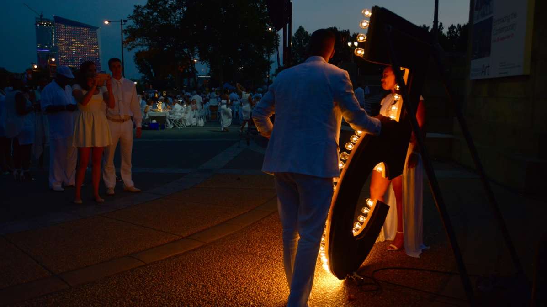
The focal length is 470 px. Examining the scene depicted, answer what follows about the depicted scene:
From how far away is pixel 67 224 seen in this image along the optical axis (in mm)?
5472

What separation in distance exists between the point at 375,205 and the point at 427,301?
2.97ft

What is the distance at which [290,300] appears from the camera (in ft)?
10.3

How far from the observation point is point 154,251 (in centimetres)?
461

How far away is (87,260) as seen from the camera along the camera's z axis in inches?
171

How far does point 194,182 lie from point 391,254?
442 cm

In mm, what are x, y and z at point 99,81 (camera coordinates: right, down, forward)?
(-2373, -990, 6417)

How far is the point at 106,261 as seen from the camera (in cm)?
434

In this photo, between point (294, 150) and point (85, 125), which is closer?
point (294, 150)

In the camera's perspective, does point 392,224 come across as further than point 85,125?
No

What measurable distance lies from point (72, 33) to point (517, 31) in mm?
16375

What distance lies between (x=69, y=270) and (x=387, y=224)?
3.06 metres

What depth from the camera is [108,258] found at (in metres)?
4.41

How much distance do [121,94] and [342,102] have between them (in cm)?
470

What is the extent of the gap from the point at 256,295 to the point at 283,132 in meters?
1.37

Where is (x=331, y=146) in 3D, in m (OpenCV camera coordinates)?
(0.38, -0.04, 3.04)

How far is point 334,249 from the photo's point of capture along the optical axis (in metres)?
3.57

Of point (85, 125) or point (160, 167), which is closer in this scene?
point (85, 125)

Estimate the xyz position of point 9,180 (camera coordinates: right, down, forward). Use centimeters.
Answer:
(-479, 49, 852)

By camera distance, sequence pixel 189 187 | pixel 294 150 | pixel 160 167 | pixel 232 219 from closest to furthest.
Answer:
pixel 294 150, pixel 232 219, pixel 189 187, pixel 160 167

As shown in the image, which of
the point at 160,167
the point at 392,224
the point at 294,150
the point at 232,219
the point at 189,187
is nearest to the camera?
the point at 294,150

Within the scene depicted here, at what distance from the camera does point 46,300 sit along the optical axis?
3.50 meters

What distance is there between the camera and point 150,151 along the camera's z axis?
41.3 ft
